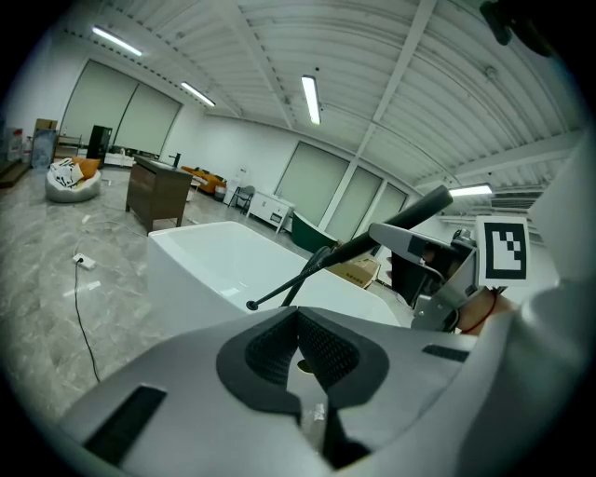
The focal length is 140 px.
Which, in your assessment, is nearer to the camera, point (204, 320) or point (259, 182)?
point (204, 320)

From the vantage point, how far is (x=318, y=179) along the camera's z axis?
3.836 meters

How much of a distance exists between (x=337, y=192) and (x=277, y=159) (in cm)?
203.5

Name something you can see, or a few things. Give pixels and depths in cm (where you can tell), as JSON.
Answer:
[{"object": "tub", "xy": [215, 262], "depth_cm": 96.0}, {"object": "wand", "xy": [353, 247]}]

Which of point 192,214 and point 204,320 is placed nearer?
point 204,320

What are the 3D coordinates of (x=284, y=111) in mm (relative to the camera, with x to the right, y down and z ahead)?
(-327, -3035, 2658)

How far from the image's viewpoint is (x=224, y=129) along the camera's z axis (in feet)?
12.824

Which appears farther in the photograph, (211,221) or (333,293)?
(211,221)

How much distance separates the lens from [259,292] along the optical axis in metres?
1.136

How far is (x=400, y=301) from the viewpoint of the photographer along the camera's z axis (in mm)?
3063

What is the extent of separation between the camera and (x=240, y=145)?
12.995ft

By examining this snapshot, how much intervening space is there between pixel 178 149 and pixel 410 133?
23.195 ft

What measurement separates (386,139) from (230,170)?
4497 millimetres

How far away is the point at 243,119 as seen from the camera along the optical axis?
3767mm

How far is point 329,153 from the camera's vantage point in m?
3.656

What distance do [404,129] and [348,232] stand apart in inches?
109.60

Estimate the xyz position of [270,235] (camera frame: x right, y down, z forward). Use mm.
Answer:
(-665, -90, 3329)

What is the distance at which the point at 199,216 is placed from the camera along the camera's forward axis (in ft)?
7.838
